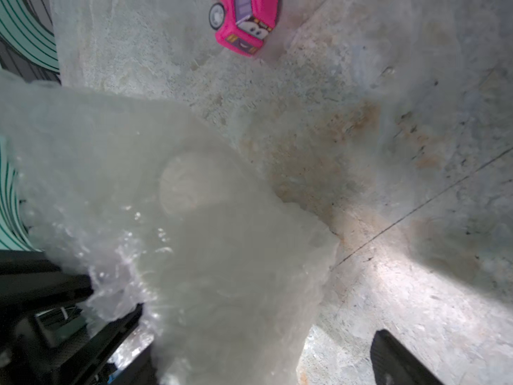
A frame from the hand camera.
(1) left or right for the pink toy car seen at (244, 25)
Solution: left
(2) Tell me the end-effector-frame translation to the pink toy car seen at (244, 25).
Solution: left: 14 mm, up: 112 mm, forward: 84 mm
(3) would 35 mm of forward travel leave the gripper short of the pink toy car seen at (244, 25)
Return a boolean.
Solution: true
